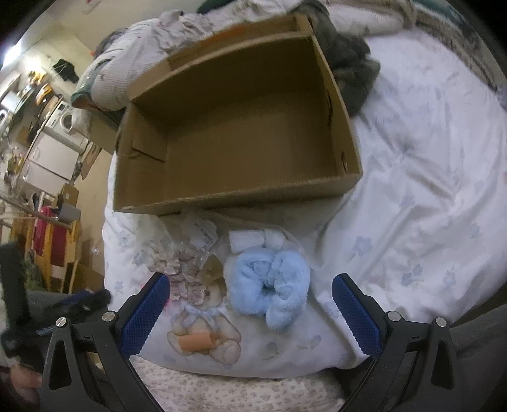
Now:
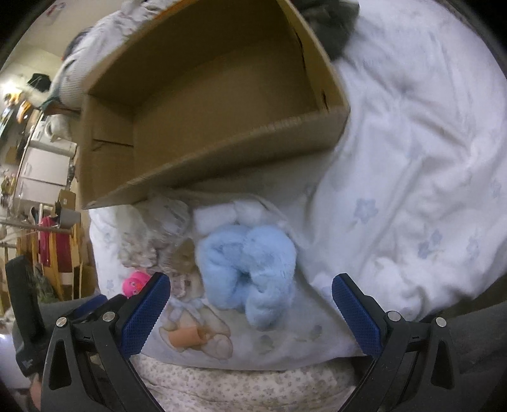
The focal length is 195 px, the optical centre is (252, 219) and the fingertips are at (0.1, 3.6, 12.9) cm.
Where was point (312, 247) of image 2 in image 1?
[320, 270]
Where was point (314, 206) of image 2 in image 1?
[324, 239]
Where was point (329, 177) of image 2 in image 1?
[337, 218]
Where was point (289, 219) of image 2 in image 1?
[304, 247]
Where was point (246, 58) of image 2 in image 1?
[280, 107]
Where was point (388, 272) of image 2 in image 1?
[376, 295]
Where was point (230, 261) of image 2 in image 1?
[258, 275]
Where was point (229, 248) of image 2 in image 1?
[259, 265]
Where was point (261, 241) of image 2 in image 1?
[288, 261]
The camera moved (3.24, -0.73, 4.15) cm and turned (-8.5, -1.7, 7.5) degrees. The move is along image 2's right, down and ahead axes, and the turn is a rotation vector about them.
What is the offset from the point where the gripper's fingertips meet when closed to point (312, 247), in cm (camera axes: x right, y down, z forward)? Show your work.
Match in image 1: (320, 270)
Lens distortion: too large to triangulate
Estimated depth ≈ 13.9 cm
Right of the camera ≈ 4.5 cm
Down from the camera ≈ 2.0 cm
From the fingertips = (right, down, depth) - fingertips = (4.5, 2.0, 13.9) - (0.1, 3.6, 12.9) = (4.4, -1.6, 1.0) cm
Between the fingers? maybe
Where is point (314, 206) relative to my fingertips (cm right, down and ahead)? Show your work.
Match in image 1: (324, 239)
Lens distortion: too large to triangulate
Estimated depth ≈ 15.2 cm
Right of the camera ≈ 5.0 cm
Down from the camera ≈ -1.1 cm
From the fingertips = (right, down, depth) - fingertips = (5.0, -1.1, 15.2) - (0.1, 3.6, 12.9) = (4.9, -4.7, 2.3) cm
Between the fingers? no
